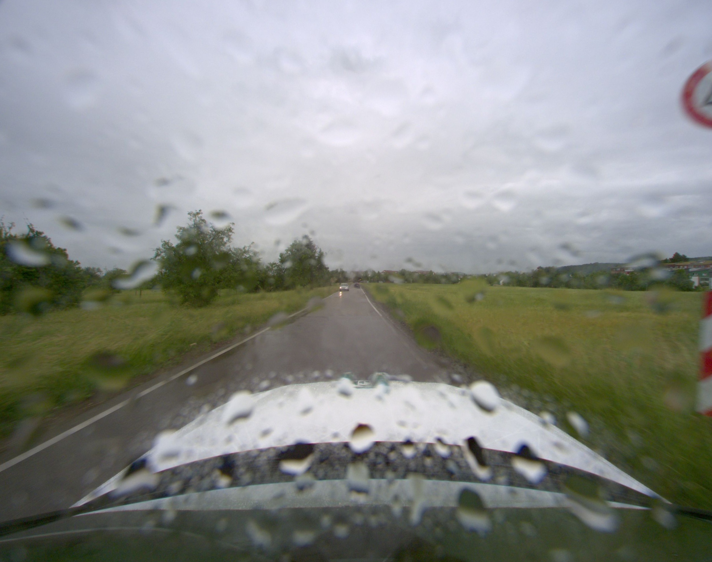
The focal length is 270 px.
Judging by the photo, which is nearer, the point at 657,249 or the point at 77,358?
the point at 657,249

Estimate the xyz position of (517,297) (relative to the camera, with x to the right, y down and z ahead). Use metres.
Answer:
(11.75, 1.35, 19.96)

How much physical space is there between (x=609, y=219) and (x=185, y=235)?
15754 millimetres

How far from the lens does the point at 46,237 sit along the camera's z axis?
14.9 meters

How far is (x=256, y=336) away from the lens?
26.7ft

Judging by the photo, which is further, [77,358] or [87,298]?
[87,298]

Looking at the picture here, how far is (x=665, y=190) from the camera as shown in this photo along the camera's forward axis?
2.31 meters

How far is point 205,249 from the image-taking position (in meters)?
14.8

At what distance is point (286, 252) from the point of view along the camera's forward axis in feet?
154

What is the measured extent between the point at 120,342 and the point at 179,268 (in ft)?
36.0

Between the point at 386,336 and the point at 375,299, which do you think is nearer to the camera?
the point at 386,336

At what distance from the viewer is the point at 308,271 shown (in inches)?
1758

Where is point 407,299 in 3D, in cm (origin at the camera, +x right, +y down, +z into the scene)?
(257, 109, 1467)

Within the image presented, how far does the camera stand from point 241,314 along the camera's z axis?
959cm

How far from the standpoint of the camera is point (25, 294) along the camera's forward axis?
1352cm

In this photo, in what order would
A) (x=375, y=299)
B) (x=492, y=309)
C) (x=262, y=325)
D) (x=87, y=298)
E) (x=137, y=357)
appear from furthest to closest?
1. (x=375, y=299)
2. (x=87, y=298)
3. (x=492, y=309)
4. (x=262, y=325)
5. (x=137, y=357)

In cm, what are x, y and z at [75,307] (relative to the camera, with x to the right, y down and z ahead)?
(-1669, 161, 1557)

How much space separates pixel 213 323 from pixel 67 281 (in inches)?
583

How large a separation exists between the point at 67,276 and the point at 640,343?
920 inches

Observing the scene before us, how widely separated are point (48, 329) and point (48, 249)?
13855 mm

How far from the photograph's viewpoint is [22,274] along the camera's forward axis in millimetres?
13547

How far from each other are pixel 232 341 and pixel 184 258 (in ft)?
30.9

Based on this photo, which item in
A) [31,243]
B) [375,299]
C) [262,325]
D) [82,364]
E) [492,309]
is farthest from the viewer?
[375,299]
